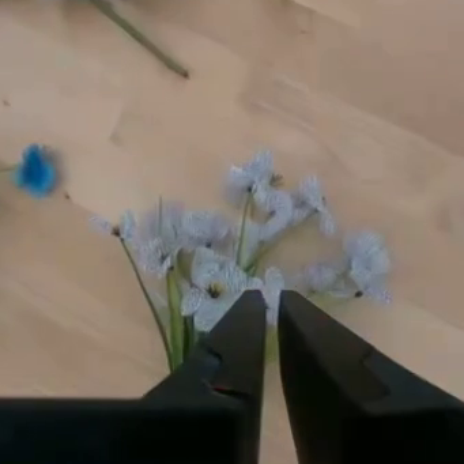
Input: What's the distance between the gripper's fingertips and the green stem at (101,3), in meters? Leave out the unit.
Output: 0.283
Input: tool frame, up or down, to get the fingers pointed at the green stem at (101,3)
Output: up
